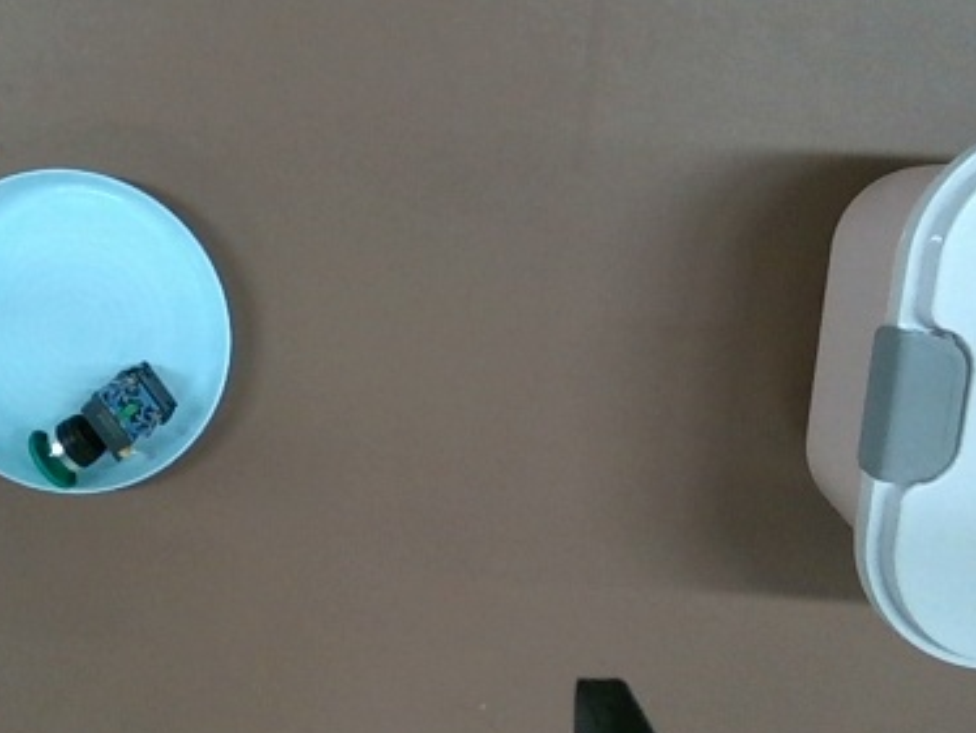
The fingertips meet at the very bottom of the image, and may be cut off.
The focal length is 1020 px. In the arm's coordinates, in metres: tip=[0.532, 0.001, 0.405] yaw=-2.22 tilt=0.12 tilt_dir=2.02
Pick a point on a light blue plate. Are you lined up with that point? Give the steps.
Light blue plate: pixel (58, 283)
Where the gripper would land: (368, 292)
Offset right in the picture ≈ -0.175 m
Offset up in the picture ≈ 0.006 m
Picture right, in the arm's axes = (cos(yaw), sin(yaw)) = (cos(-2.22), sin(-2.22)) = (-0.605, -0.797)
Picture up, in the arm's axes = (-sin(yaw), cos(yaw)) = (0.797, -0.605)
Move = offset right × picture right + offset up × picture up = -0.175 × (-0.605, -0.797) + 0.006 × (0.797, -0.605) = (0.111, 0.136) m
Target = tip + move = (0.532, 0.001) + (0.111, 0.136) = (0.643, 0.137) m
Distance to move = √(0.111² + 0.136²) = 0.176 m
Lined up (within 0.02 m)? 0.176 ≥ 0.02, so no
